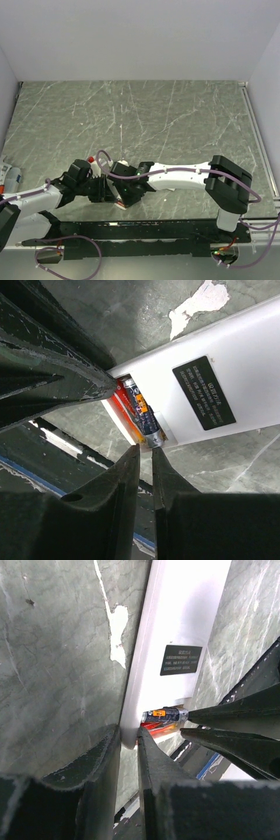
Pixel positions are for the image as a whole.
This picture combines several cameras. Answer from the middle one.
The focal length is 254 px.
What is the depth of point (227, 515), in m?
0.03
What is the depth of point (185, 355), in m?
0.11
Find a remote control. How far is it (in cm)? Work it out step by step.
Position in the image: (276, 379)
Edges: (249, 308), (274, 425)
Size in the image = √((274 - 249)² + (425 - 308)²) = 120 px
True size ≈ 5.4 cm
Distance = focal length · true size / size in the image = 254 · 5.4 / 120 = 11.4 cm
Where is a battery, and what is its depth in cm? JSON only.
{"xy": [142, 415], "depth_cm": 13.7}
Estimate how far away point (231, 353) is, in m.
0.11
